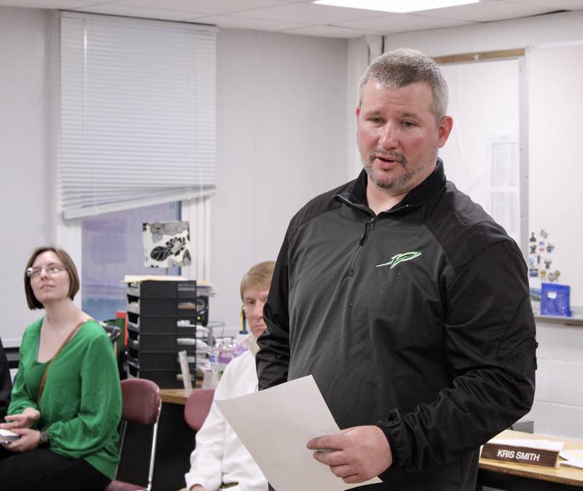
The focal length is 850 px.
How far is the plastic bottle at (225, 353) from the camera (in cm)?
410.2
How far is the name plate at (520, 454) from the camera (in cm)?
262.3
